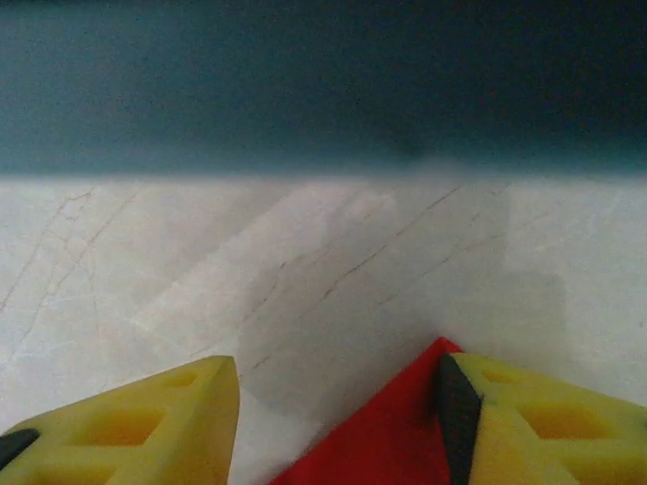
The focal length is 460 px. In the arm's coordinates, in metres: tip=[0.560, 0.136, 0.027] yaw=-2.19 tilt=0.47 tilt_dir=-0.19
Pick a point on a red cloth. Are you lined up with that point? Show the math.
Red cloth: pixel (389, 443)
Spot straight below the gripper: (346, 361)
Error right in the image ~ 0.009 m
Error up in the image ~ -0.018 m
Image right, in the arm's axes = (cos(yaw), sin(yaw)) = (cos(-2.19), sin(-2.19)) = (-0.580, -0.814)
Image up, in the arm's axes = (-sin(yaw), cos(yaw)) = (0.814, -0.580)
Move = error right * image right + error up * image up = 0.009 * (-0.580, -0.814) + (-0.018) * (0.814, -0.580) = (-0.020, 0.003) m
New position = tip + move = (0.560, 0.136) + (-0.020, 0.003) = (0.540, 0.139) m
Length of the move = sqrt((-0.020)**2 + 0.003**2) = 0.02022 m
Lined up (within 0.02 m)? 0.02022 >= 0.02, so no
